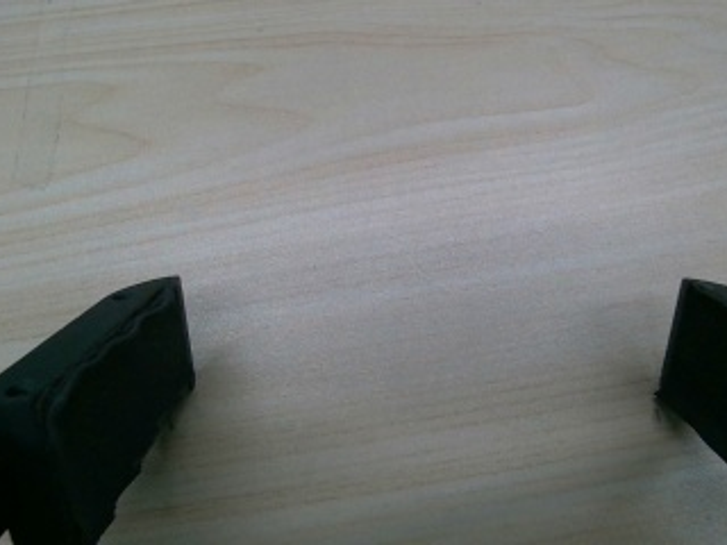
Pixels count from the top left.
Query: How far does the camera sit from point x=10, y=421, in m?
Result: Roughly 0.057m from the viewpoint.
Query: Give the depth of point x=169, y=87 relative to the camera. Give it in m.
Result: Point x=169, y=87 sits about 0.156m away.
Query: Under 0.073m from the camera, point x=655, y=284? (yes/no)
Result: No
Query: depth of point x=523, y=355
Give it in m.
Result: The camera is 0.114m from point x=523, y=355.
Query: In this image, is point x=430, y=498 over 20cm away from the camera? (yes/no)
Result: No
